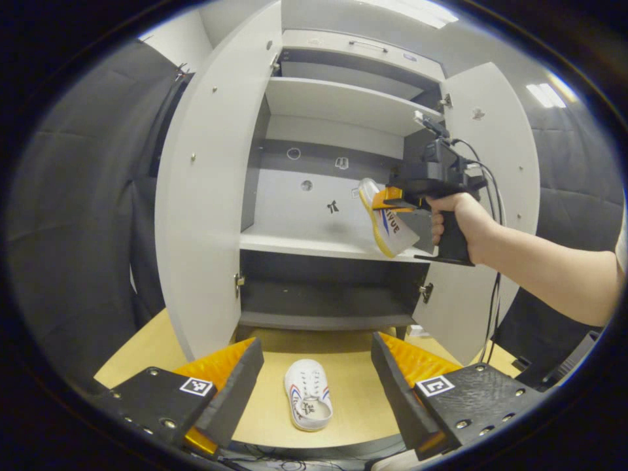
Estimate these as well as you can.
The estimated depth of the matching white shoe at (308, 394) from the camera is 0.291 metres.
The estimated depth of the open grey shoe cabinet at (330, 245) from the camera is 0.461 metres.
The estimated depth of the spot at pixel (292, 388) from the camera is 0.305 metres.
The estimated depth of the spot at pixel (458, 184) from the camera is 0.206 metres.
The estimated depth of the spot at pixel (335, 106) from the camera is 0.482 metres.
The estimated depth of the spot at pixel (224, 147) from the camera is 0.255 metres.
